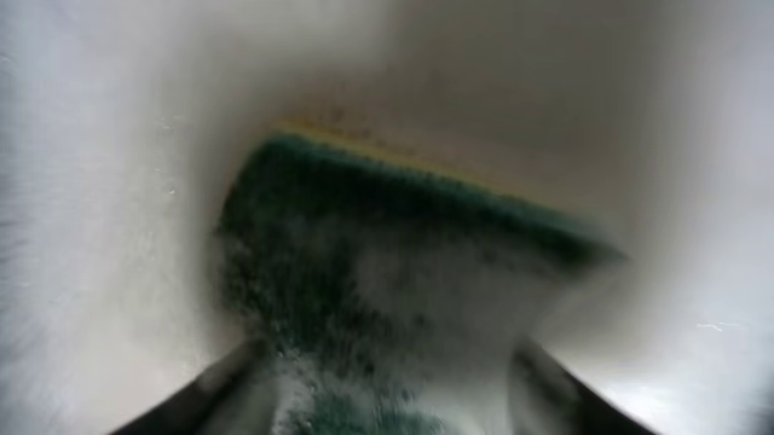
- What's the straight-line gap from fingertip to the green sponge seen at x=399, y=278?
- The gap is 0.024m.
